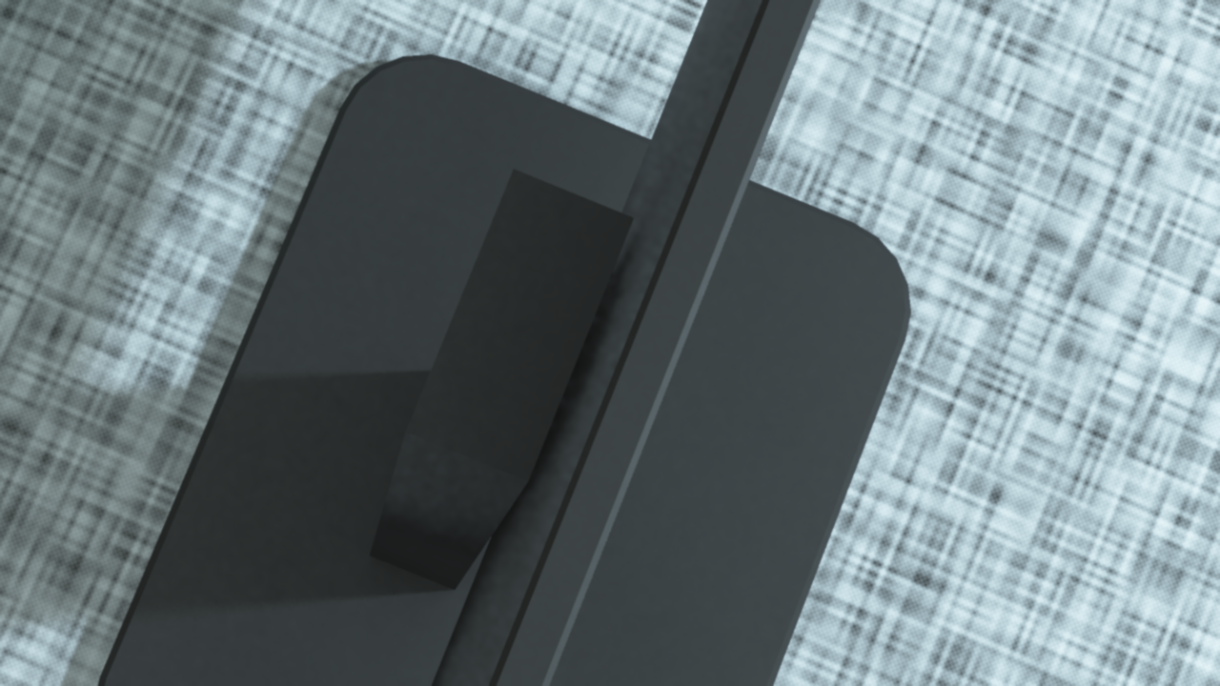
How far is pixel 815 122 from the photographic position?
3.012 feet

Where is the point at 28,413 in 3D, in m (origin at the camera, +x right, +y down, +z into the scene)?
(-0.159, 0.019, 0.884)

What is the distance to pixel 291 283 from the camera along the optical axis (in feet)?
2.91

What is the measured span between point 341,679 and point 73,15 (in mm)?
200

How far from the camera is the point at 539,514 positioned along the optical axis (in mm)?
530

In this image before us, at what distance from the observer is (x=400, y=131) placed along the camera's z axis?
0.90 m

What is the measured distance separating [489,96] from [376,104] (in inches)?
1.23

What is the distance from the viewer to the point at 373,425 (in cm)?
88.2

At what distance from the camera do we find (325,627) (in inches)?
34.36

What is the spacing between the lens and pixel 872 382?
2.946 feet

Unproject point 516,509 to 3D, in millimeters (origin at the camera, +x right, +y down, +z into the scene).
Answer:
(-20, 35, 673)

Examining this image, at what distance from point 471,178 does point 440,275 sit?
29mm

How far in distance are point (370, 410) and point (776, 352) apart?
113mm

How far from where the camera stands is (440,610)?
2.876 feet

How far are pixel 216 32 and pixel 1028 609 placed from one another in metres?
0.28

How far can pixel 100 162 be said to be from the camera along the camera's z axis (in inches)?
35.28

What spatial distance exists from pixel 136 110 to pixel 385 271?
8.3cm

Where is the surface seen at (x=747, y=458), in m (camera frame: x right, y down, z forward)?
(0.038, 0.032, 0.891)
